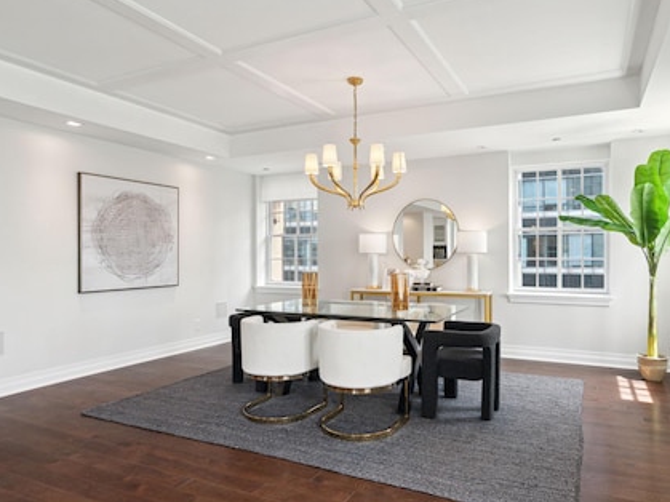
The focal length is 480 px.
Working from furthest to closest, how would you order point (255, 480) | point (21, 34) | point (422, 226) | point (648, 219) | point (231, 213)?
point (231, 213) → point (422, 226) → point (648, 219) → point (21, 34) → point (255, 480)

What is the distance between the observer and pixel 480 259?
5689 millimetres

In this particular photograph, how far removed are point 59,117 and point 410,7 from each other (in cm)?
332

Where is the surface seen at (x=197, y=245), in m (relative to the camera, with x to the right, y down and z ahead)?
(-1.79, -0.07, 6.56)

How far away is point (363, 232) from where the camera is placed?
254 inches

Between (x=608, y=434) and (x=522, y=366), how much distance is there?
6.25 ft

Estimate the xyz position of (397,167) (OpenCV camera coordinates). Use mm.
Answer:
(537, -706, 4023)

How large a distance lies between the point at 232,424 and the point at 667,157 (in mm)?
4313

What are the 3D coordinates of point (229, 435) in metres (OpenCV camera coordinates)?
(-0.70, 1.25, 3.32)

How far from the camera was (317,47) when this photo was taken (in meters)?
3.52

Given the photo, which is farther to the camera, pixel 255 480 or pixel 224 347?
pixel 224 347

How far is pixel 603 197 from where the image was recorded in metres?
4.34

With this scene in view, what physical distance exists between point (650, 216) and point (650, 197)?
0.18m

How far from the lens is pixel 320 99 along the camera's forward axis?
15.5 feet

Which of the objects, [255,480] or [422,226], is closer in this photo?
[255,480]

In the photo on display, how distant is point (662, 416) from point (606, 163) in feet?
9.54

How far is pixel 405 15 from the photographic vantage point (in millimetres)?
3010

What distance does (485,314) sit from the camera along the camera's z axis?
543 centimetres

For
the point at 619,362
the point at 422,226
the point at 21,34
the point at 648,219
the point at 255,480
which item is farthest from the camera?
the point at 422,226

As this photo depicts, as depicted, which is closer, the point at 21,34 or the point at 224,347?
the point at 21,34

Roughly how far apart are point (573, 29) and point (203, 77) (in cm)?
293

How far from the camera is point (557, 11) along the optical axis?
2882mm

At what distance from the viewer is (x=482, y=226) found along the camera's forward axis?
566 cm
